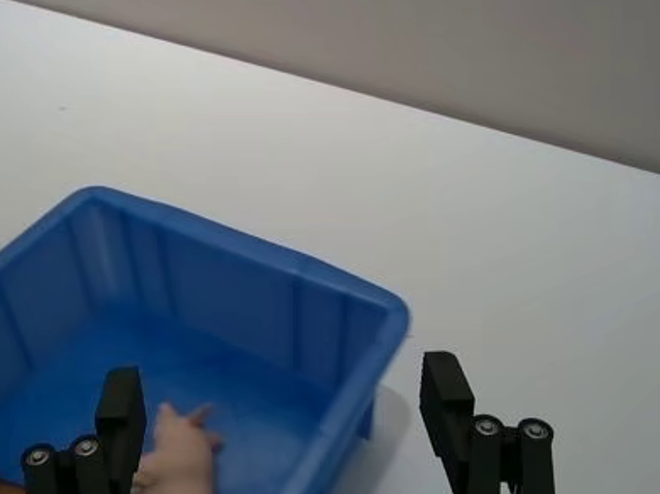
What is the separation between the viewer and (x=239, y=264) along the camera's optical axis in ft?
0.999

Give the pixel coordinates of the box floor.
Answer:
(168, 357)

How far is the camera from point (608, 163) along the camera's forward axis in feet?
1.571

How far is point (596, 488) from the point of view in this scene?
0.304 meters

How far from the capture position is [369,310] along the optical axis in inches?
11.16

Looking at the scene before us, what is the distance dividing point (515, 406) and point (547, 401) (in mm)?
17

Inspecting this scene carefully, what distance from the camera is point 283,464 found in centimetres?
30.0

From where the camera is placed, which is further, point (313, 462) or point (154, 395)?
point (154, 395)

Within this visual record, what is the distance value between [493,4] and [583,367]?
254 millimetres

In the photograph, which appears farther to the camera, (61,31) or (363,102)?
(61,31)

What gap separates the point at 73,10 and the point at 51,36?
53 millimetres

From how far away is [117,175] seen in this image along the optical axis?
457 millimetres

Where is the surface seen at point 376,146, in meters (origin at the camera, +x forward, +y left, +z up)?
(0.487, -0.033, 0.074)

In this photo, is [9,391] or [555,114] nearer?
[9,391]

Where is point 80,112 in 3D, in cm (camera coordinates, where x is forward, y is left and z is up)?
(51.2, 20.0, 10.8)

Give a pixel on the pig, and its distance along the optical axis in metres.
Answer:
(170, 471), 0.266 metres

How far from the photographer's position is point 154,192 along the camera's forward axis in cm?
44.5

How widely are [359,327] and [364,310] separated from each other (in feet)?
0.038

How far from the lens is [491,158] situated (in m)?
0.482
